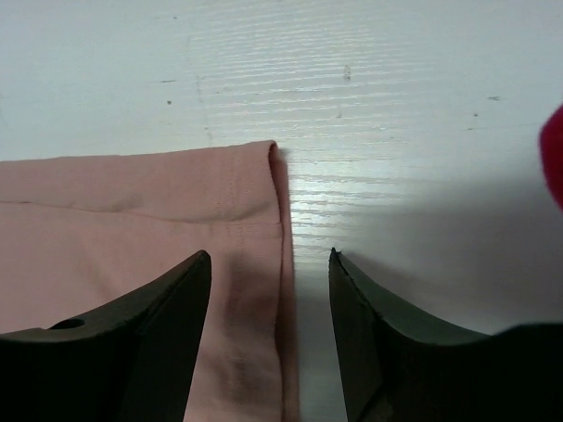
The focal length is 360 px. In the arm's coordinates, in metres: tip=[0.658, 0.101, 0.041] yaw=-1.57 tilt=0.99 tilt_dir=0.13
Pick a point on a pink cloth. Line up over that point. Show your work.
Pink cloth: at (85, 229)
Going straight down, the gripper lands at: (278, 258)
Error right in the picture ≈ -0.101 m
Error up in the picture ≈ 0.013 m
Picture right, in the arm's axes = (cos(yaw), sin(yaw)) = (cos(-1.57), sin(-1.57)) = (0.001, -1.000)
Picture up, in the arm's axes = (-sin(yaw), cos(yaw)) = (1.000, 0.001)
Move = error right * picture right + error up * picture up = -0.101 * (0.001, -1.000) + 0.013 * (1.000, 0.001) = (0.013, 0.101) m
Goal = tip + move = (0.658, 0.101) + (0.013, 0.101) = (0.671, 0.202) m
Distance to move = sqrt(0.013^2 + 0.101^2) = 0.102 m
Lined up to begin with (within 0.02 m)? 0.102 >= 0.02, so no
